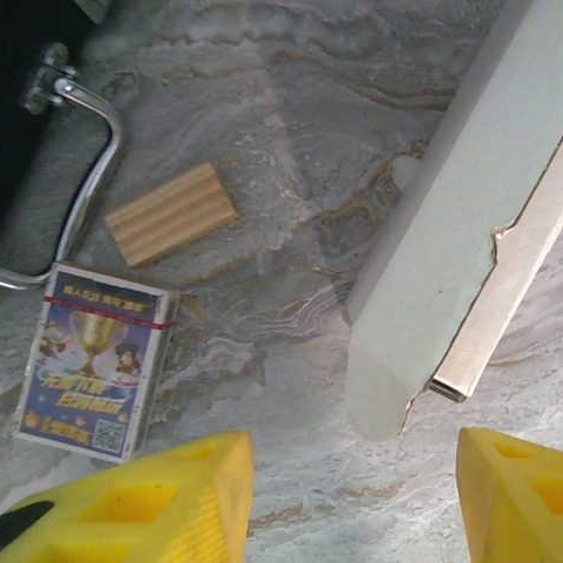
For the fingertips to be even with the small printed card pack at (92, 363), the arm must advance 0.115 m.
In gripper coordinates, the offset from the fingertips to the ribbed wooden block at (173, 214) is 0.089 m left, 0.004 m up and 0.151 m forward.
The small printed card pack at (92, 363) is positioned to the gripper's left.
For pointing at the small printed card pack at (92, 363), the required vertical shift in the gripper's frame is down.
